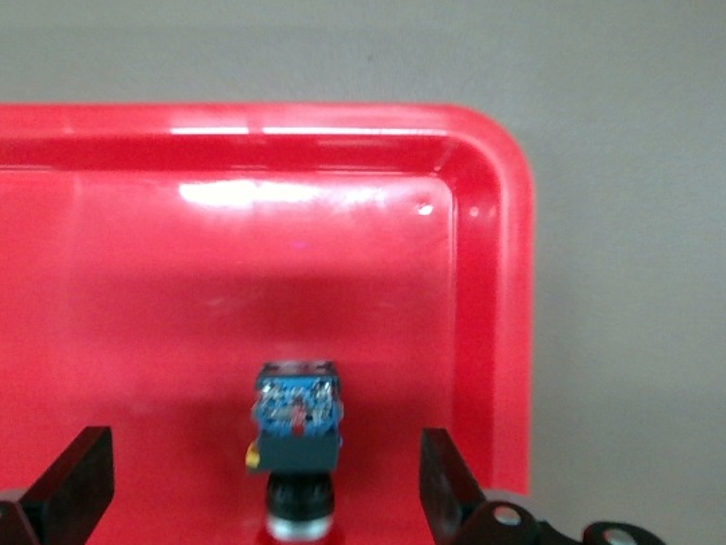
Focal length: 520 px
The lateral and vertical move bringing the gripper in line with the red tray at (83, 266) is 8.9 cm left and 4.4 cm up.
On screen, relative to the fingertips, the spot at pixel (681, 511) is lower.
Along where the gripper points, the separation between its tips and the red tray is 7.7 cm.
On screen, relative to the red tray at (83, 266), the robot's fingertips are lower.
